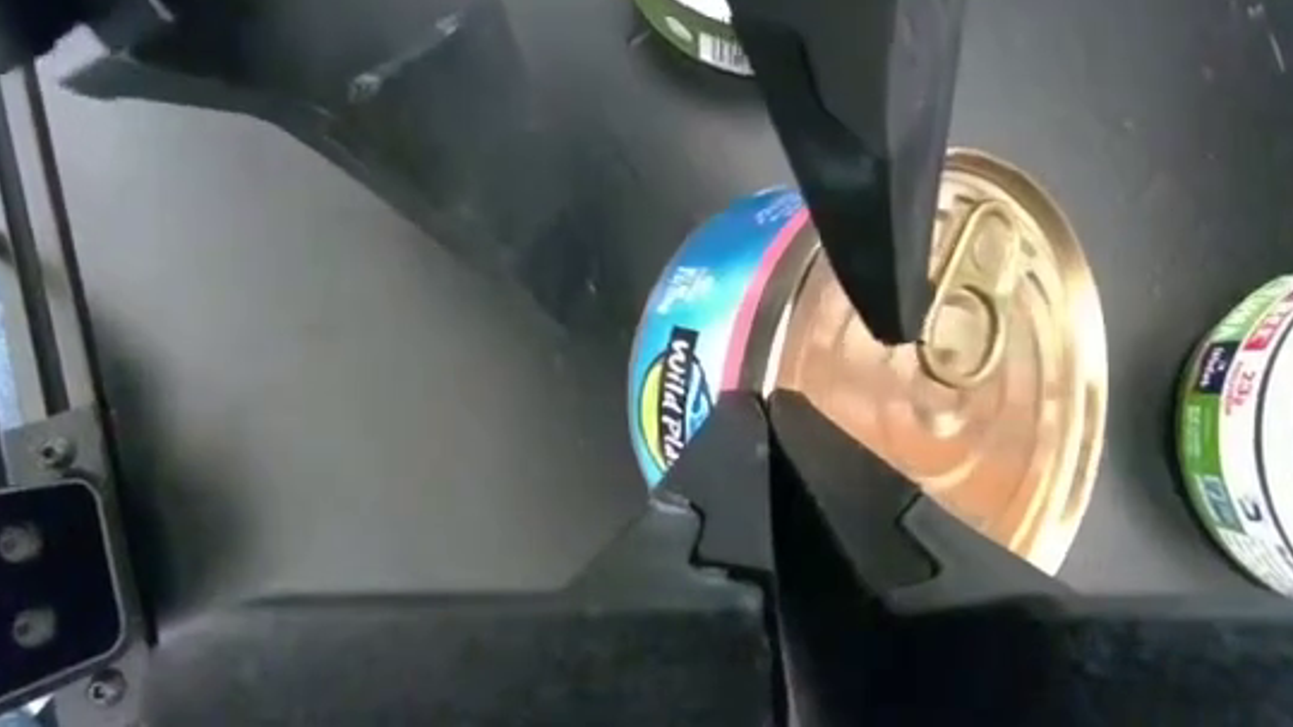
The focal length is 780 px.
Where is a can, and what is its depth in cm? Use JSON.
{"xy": [970, 404], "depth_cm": 12.5}
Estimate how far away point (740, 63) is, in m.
0.199
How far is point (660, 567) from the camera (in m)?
0.060
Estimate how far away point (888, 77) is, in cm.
7.3
